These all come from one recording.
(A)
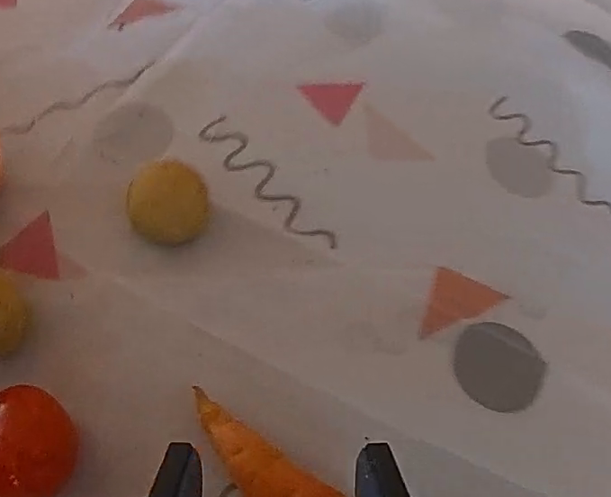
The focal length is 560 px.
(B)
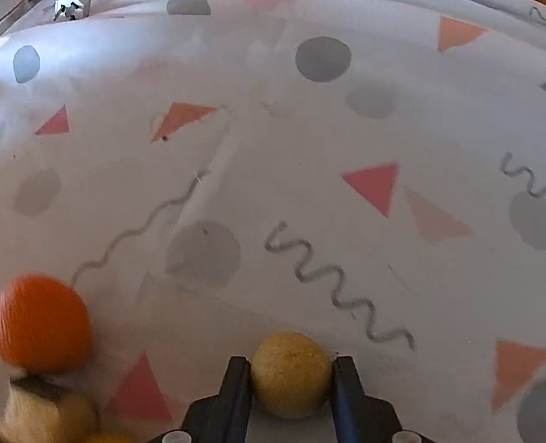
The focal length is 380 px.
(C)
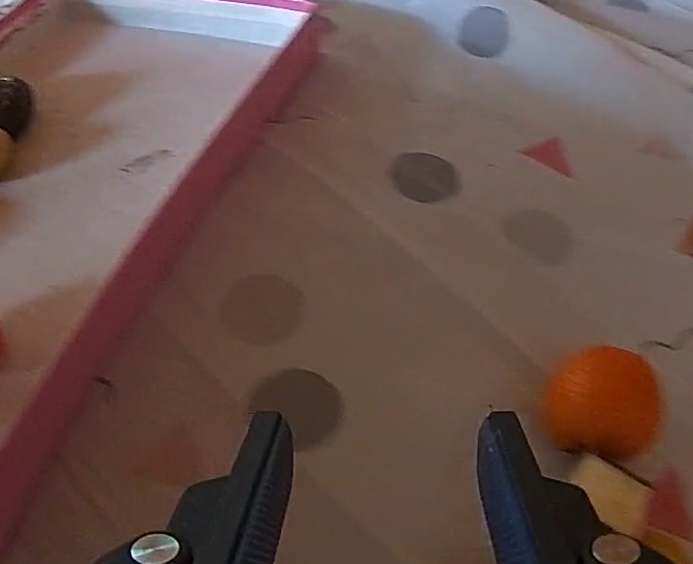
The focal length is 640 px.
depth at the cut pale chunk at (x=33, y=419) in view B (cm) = 8.8
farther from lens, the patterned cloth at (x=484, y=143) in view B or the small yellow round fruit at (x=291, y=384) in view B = patterned cloth
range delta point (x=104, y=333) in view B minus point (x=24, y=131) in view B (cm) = -6.8
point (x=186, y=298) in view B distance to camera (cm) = 13.7
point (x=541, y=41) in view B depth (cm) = 19.5
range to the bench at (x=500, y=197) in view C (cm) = 26.4
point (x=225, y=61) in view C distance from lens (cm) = 31.7
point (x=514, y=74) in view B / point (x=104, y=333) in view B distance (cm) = 23.1
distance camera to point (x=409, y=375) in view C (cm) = 21.5
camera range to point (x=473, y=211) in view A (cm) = 18.8
